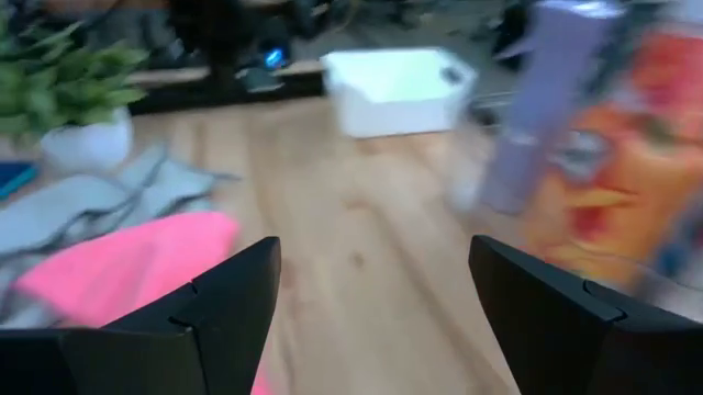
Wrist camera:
| the grey cloth at (89, 204) L/R of the jaws | left |
| sensor-to-grey cloth at (89, 204) distance | 0.347 m |
